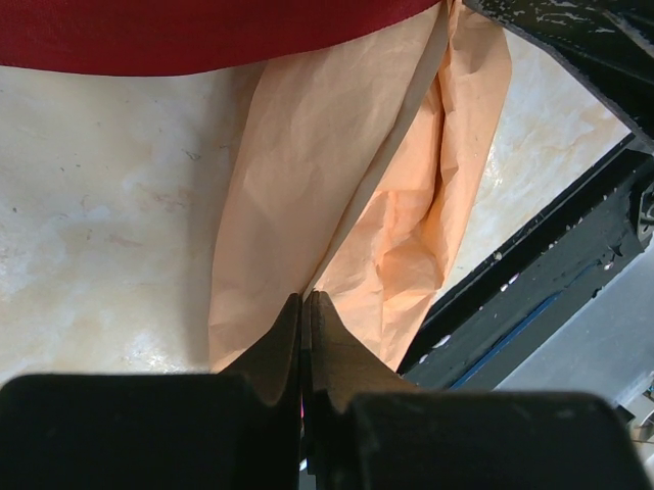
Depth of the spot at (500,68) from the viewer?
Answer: ~15.6cm
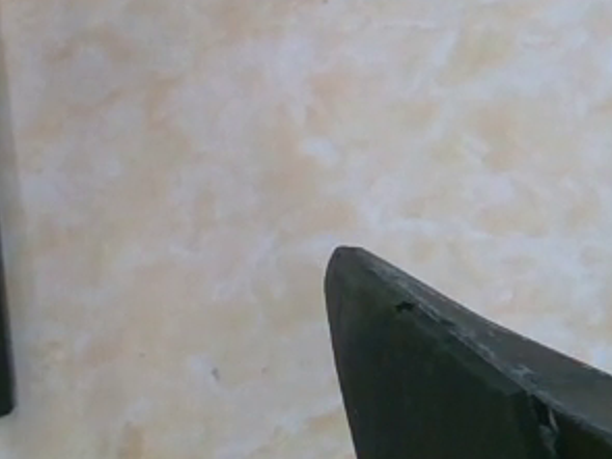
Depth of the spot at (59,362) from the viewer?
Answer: ~49.8cm
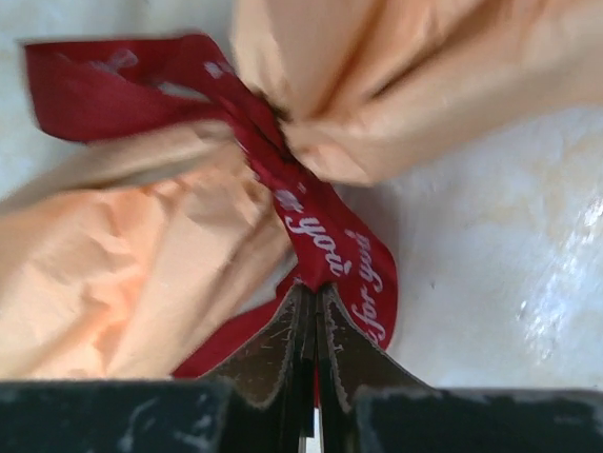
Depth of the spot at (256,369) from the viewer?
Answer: ~8.0cm
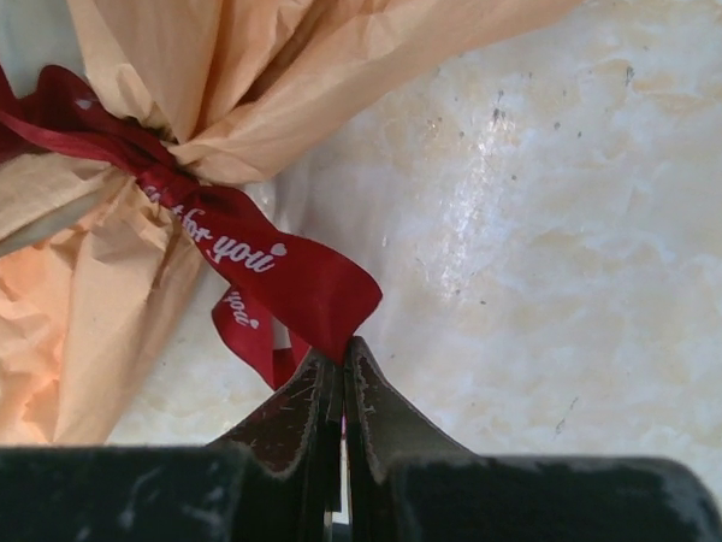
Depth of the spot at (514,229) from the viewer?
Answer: ~22.3cm
